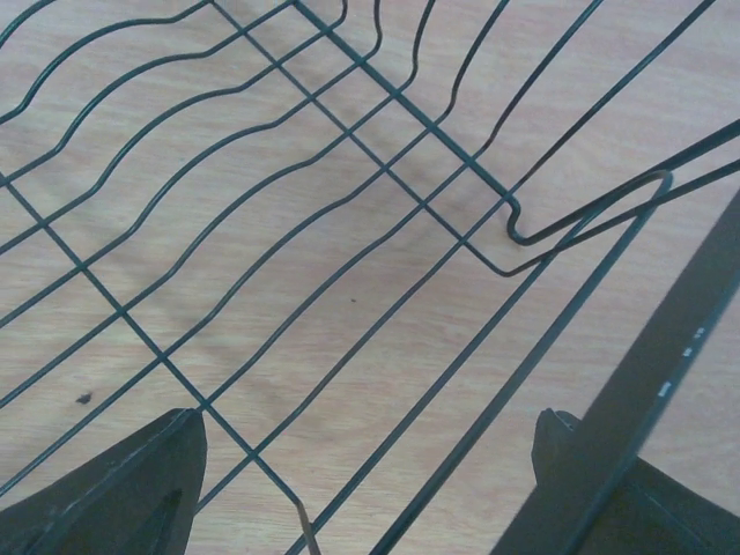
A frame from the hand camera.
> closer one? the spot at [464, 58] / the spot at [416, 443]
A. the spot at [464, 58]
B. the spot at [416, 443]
B. the spot at [416, 443]
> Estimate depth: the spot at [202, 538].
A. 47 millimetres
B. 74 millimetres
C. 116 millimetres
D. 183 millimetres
D. 183 millimetres
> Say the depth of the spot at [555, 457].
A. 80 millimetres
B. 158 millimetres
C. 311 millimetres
A. 80 millimetres
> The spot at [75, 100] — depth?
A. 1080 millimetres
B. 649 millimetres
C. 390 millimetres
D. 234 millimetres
D. 234 millimetres
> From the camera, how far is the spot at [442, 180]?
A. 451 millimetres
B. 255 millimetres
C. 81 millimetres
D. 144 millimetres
B. 255 millimetres
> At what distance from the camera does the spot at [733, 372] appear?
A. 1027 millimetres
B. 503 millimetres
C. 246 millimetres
C. 246 millimetres
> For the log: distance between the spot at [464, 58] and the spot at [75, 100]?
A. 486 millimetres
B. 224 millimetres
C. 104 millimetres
B. 224 millimetres
